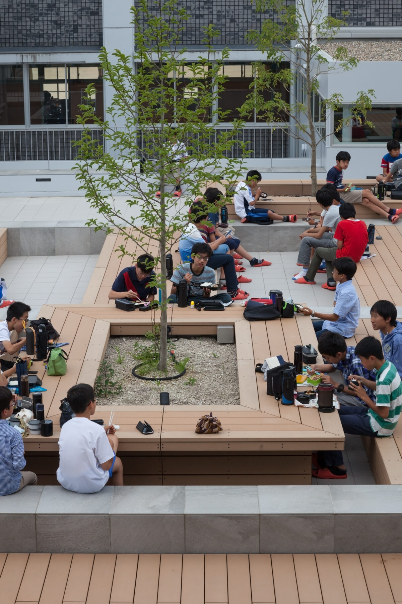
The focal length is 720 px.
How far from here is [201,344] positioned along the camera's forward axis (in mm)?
7855

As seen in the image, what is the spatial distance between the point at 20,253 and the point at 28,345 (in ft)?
20.0

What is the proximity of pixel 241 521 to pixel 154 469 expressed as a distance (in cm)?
123

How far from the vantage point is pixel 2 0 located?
838 inches

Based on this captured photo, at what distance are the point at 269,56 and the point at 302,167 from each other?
19.1ft

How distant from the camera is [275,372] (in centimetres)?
623

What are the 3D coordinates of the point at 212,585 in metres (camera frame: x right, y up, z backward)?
(0.08, -1.88, -4.80)

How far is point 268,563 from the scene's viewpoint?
4988mm

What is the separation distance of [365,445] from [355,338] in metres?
1.64

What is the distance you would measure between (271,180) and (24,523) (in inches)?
412

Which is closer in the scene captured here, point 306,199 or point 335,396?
point 335,396

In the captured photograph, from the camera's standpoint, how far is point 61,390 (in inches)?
255

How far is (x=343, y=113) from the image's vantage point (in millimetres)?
17844

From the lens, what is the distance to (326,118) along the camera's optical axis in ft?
58.5

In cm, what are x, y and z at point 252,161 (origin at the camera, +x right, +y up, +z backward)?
(139, 382, -1969)

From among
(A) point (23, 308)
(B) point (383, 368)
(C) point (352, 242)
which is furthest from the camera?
(C) point (352, 242)

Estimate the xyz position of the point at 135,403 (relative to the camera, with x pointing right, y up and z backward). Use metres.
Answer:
(-0.60, -0.92, -6.58)

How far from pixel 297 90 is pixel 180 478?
58.6 feet

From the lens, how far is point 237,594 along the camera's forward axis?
4.71m

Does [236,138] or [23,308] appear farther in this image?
[236,138]

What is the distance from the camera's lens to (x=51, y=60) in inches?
844

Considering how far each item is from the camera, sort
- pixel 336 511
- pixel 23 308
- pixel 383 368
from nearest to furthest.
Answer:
1. pixel 336 511
2. pixel 383 368
3. pixel 23 308

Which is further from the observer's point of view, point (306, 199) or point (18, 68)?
point (18, 68)
